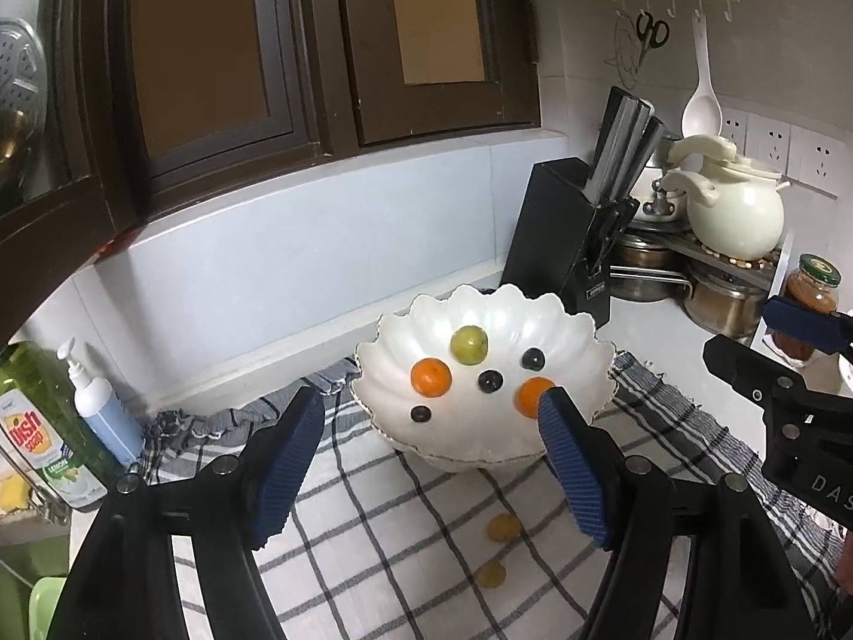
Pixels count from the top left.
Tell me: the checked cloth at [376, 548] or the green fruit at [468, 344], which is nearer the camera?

the checked cloth

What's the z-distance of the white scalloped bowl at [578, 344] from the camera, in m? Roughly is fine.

~0.42 m

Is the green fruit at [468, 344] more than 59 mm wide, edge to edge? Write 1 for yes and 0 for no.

0

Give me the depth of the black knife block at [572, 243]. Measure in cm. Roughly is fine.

~42 cm

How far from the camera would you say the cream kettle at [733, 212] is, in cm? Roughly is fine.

~34 cm

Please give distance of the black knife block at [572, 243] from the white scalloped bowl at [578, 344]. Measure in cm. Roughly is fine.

~12 cm

